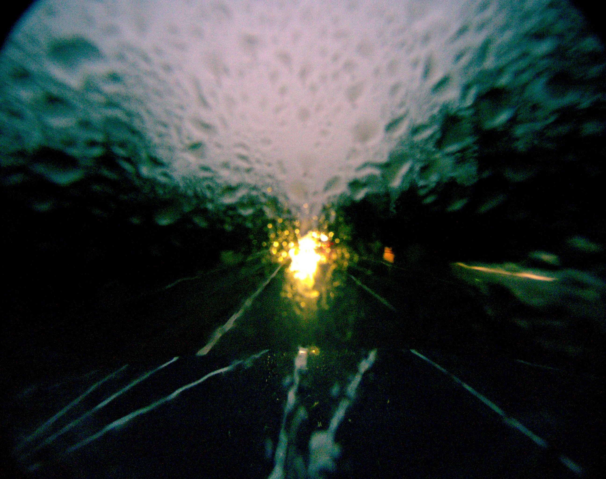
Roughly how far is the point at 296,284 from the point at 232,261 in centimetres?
1461

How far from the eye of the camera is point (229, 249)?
24.0 metres

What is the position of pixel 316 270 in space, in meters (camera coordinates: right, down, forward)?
(0.64, 1.54, 11.39)

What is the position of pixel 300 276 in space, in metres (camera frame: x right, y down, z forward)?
(-0.17, 1.62, 10.04)

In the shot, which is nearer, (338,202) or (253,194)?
(253,194)

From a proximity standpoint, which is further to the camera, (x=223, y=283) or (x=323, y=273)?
(x=323, y=273)

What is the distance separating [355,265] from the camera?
13.1 metres

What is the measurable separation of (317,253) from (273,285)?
57.4ft

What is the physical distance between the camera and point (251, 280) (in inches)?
384

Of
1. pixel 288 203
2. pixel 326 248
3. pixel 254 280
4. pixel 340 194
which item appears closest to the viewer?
pixel 254 280

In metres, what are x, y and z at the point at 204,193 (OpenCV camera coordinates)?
(-33.12, -16.00, 70.54)

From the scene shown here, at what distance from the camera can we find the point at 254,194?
6813 centimetres

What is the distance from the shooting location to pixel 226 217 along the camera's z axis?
2893 centimetres

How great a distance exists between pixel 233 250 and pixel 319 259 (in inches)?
531

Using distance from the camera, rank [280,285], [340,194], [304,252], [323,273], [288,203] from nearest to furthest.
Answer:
[280,285], [323,273], [304,252], [288,203], [340,194]

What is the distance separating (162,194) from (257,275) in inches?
314

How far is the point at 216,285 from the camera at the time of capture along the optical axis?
8.76 m

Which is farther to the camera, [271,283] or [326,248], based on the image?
[326,248]

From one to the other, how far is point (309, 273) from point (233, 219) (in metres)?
19.9

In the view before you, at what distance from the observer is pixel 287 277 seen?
9742mm

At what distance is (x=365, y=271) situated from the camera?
10943mm

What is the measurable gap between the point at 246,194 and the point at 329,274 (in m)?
51.9

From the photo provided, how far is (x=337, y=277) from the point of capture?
30.1 feet
